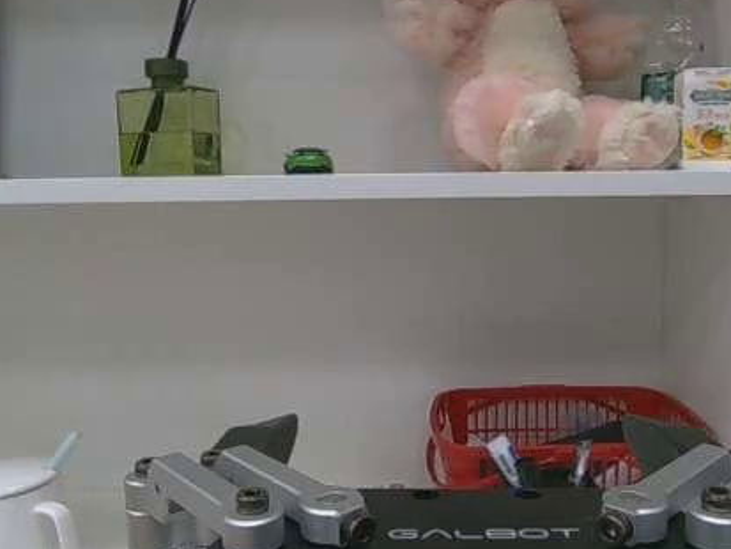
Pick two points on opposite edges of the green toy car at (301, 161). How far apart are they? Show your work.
Physical span ≈ 3.8 cm
Edges: (285, 161), (331, 161)
Span in the image = 331 - 285 = 46 px
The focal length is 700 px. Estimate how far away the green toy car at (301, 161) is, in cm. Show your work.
Depth = focal length * physical span / span in the image = 700 * 3.8 / 46 = 57.8 cm
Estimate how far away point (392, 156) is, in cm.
74.6
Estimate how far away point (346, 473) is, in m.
0.79
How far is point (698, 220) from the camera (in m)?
0.67
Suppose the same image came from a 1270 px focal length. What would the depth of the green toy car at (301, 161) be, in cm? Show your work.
Depth = focal length * physical span / span in the image = 1270 * 3.8 / 46 = 104.9 cm
